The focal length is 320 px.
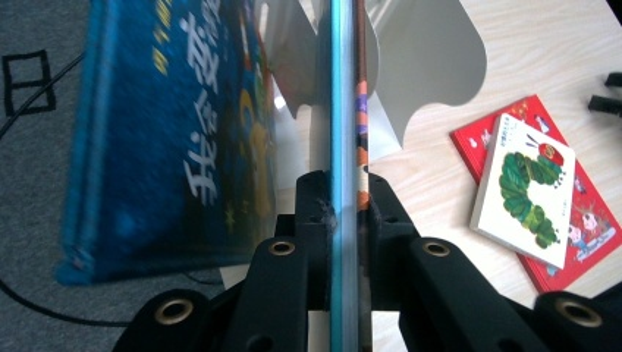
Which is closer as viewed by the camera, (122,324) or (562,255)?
(562,255)

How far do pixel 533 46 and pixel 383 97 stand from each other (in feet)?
1.052

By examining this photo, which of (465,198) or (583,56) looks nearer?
(465,198)

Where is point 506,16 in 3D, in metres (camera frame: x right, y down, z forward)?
(0.332, -0.271, 0.536)

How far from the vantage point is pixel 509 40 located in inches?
20.56

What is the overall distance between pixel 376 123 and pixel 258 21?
0.645ft

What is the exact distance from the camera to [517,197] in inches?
16.10

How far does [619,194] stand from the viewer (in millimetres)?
483

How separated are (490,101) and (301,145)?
30.6cm

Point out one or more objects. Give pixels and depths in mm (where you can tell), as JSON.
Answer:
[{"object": "clear plastic book rack", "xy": [433, 57]}, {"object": "blue cover", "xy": [176, 147]}, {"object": "red book", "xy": [587, 228], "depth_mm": 441}, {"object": "large colourful picture book", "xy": [358, 110]}, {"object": "small white caterpillar book", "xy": [525, 191], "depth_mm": 415}]

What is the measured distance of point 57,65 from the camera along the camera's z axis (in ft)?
3.204

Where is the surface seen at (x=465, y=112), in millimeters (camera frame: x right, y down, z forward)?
(225, -93, 460)

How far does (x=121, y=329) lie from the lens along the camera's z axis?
2.746 feet

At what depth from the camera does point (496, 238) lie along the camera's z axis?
390 mm

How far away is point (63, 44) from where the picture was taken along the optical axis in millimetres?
997

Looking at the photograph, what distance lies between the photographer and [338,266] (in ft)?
0.264

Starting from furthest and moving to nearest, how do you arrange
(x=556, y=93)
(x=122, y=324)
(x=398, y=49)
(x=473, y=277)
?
(x=122, y=324), (x=556, y=93), (x=398, y=49), (x=473, y=277)

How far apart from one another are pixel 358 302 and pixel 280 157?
1.016 ft
